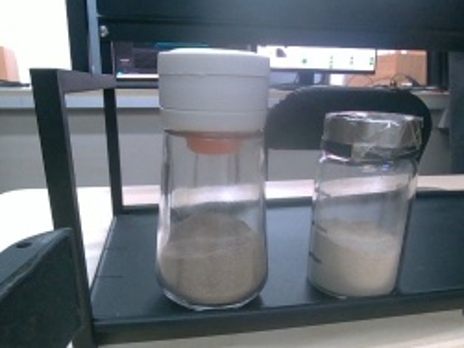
the white-capped jar located at column 211, row 184 length estimate ... 155 millimeters
sensor-to-white-capped jar located at column 211, row 184 distance ... 235 millimeters
the white-capped jar located at column 211, row 184 physical width ... 65 millimeters
the metal-capped jar located at column 363, row 204 observed depth ... 270 millimeters
